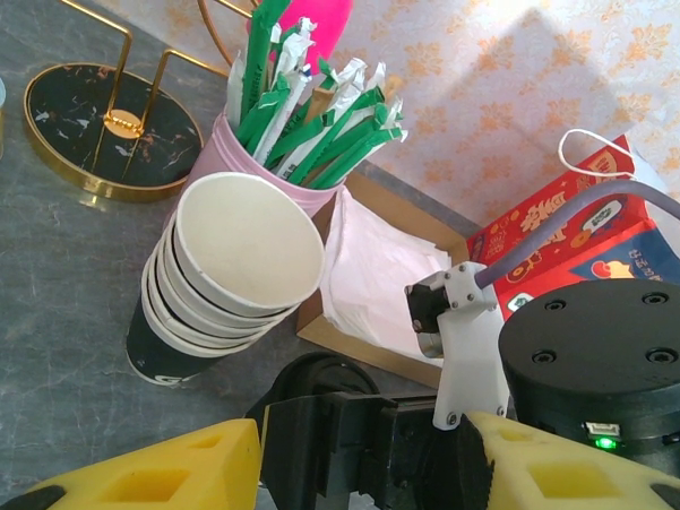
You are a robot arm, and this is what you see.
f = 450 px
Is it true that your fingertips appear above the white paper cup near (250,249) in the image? No.
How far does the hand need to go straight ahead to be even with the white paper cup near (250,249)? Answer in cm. Approximately 21.2 centimeters.
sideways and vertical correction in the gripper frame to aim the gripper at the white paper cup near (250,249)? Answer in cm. Shift 7.7 centimeters to the left and 4.7 centimeters down.
